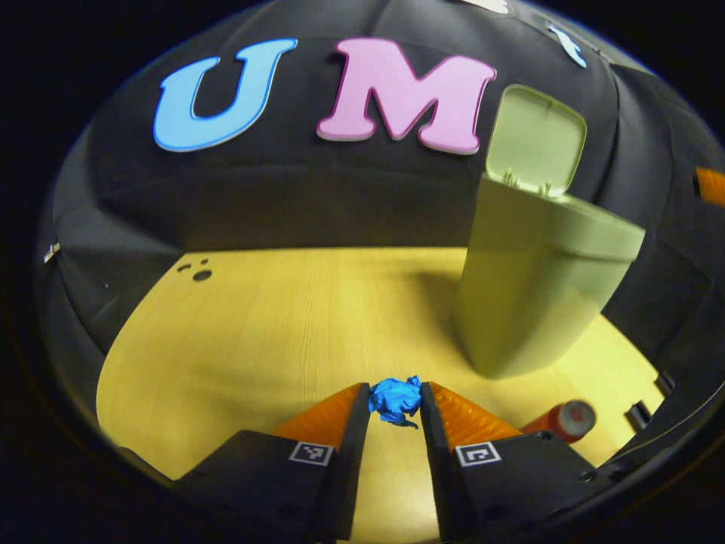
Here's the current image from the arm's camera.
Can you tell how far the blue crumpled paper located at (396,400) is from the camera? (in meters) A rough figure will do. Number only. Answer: 0.11
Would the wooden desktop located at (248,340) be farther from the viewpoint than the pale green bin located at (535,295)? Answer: yes
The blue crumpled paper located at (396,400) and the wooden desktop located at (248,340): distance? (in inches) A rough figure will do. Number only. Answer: 13
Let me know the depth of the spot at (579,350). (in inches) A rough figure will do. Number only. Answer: 12
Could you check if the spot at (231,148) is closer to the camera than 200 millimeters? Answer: no
